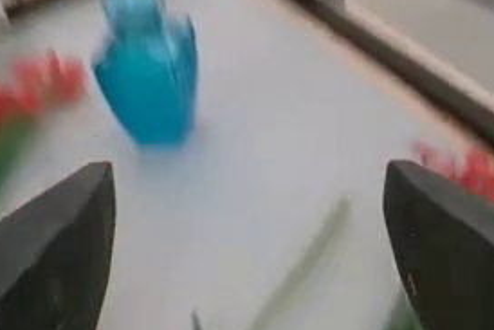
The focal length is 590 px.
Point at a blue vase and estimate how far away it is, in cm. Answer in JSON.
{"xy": [148, 67], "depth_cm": 44.4}
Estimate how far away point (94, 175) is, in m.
0.096
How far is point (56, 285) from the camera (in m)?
0.074
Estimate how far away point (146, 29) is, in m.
0.444
